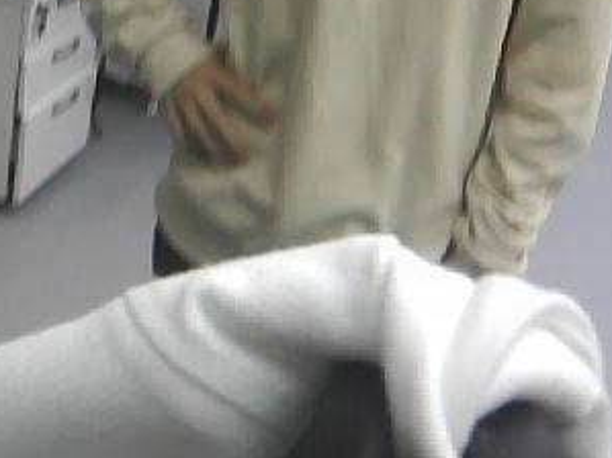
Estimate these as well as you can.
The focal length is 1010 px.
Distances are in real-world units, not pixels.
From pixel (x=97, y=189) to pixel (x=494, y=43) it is 1862mm.
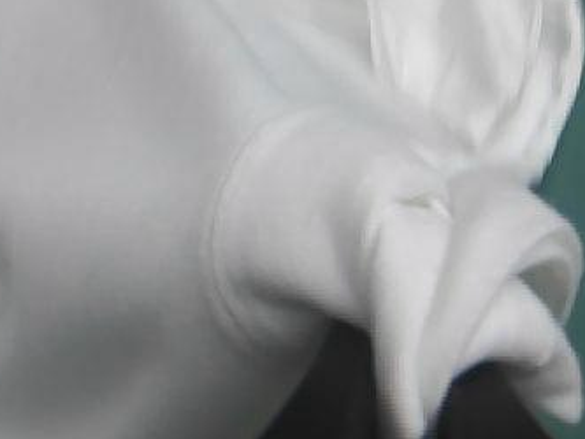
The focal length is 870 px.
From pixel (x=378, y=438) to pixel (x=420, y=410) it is 5mm.
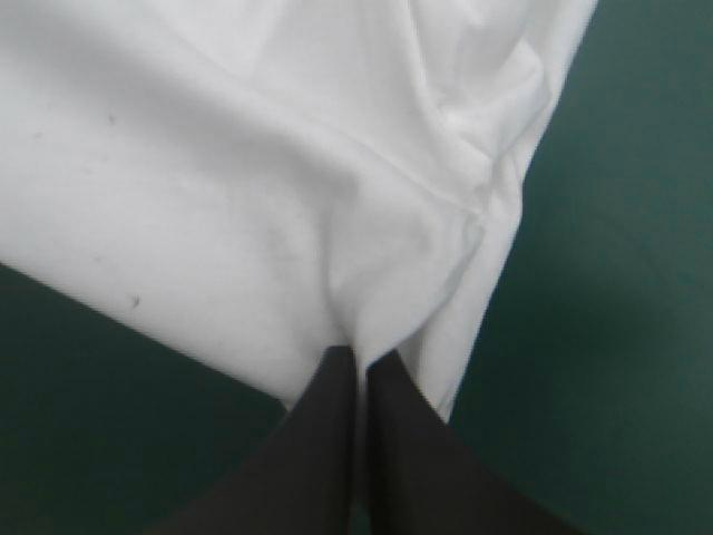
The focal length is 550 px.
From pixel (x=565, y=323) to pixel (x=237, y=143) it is 98mm.
